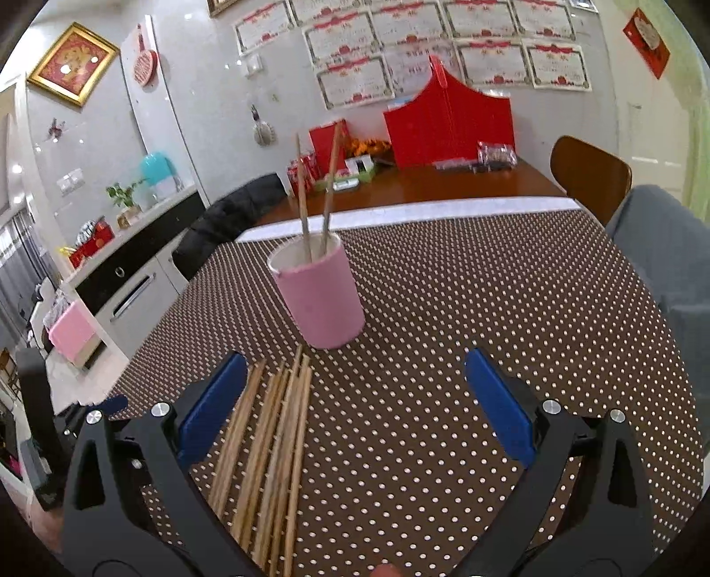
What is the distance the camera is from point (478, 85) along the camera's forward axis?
749 mm

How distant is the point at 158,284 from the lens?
40.91 inches

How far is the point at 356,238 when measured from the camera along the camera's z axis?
507mm

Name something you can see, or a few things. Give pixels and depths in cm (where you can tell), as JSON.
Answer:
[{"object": "white band", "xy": [400, 219]}, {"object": "pink holder cup", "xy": [321, 296], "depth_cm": 26.7}]

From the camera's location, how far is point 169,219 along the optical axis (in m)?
1.11

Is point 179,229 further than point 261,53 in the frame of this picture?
Yes

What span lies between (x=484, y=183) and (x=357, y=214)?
12.74 inches

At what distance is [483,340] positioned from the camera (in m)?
0.26

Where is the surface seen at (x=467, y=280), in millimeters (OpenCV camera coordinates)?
(145, 8, 337)

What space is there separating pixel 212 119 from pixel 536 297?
4.677ft

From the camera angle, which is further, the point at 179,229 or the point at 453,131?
the point at 179,229

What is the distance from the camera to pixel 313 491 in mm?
173

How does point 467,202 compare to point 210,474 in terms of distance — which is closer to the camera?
point 210,474

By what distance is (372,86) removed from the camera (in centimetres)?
85.3

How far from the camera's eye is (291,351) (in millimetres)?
317

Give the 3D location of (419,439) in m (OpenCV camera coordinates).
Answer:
(0.053, 0.138, 0.194)

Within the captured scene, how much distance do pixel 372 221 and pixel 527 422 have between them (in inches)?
20.07

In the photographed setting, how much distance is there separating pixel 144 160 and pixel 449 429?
1700 millimetres
